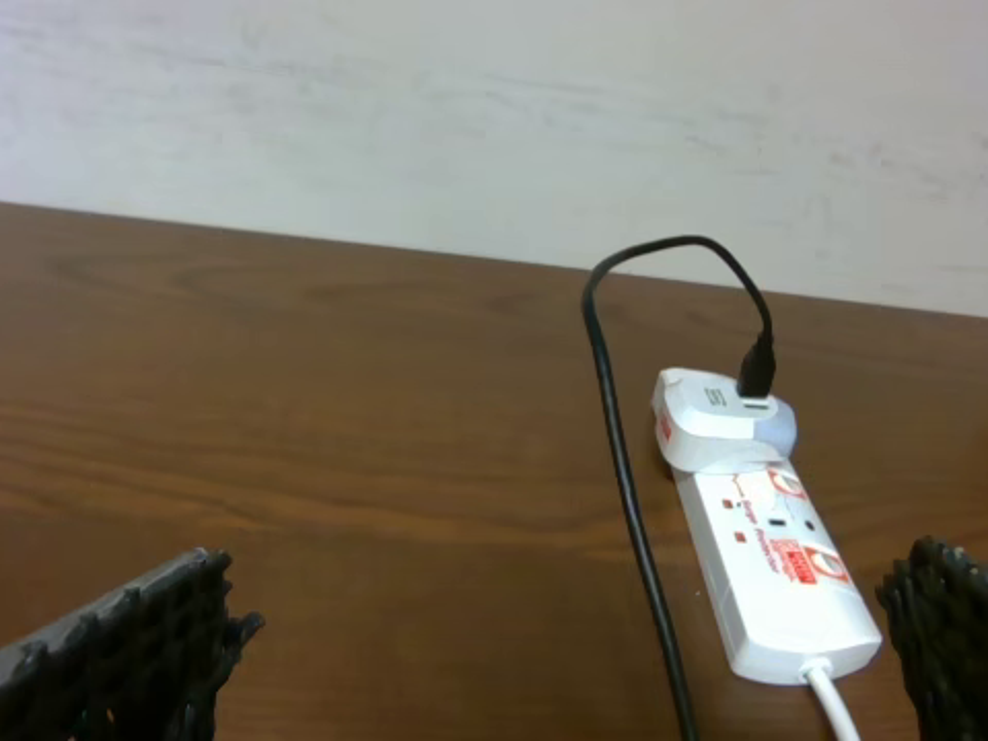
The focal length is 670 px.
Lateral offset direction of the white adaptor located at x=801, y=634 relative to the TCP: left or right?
Right.
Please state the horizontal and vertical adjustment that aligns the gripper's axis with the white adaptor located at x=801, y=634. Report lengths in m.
Right: 0.103 m, then down: 0.140 m.
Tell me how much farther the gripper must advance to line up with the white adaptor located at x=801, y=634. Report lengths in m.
0.129 m.
